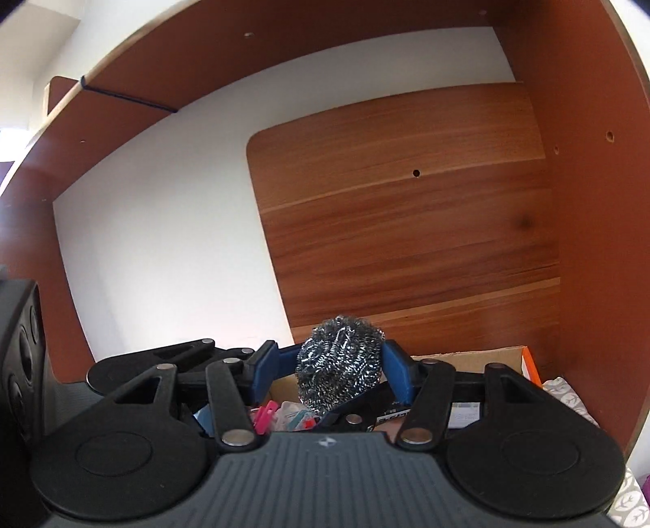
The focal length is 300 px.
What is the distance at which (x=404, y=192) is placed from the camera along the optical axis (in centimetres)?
26.8

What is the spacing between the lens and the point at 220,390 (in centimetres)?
7.4

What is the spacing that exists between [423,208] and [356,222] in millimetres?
65

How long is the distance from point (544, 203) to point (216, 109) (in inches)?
14.62

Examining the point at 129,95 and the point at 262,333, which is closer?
the point at 129,95

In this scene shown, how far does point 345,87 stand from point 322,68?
36mm

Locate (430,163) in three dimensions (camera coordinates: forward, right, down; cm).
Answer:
(25.7, 9.5, -10.6)

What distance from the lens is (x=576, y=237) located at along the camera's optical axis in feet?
0.683

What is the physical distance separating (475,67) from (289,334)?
0.362 metres

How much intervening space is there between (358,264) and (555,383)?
26.5 cm

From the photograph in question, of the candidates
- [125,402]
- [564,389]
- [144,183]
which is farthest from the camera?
[144,183]

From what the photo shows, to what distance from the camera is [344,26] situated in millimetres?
215

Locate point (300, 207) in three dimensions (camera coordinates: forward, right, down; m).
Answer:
(0.289, -0.028, -0.068)

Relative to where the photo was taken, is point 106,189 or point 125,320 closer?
point 106,189

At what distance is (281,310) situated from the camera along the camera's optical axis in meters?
0.331

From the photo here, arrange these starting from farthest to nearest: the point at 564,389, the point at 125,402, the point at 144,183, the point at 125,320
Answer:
the point at 125,320, the point at 144,183, the point at 564,389, the point at 125,402

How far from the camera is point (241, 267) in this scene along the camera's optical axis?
0.330 meters

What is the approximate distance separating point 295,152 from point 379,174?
0.277 ft

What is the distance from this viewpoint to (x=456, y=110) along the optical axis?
239 millimetres

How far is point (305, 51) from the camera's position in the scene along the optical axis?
0.828 feet

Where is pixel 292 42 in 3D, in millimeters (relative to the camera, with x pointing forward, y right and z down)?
(230, -36, -231)

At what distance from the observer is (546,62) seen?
158 millimetres

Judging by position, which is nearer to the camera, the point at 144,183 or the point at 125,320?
the point at 144,183
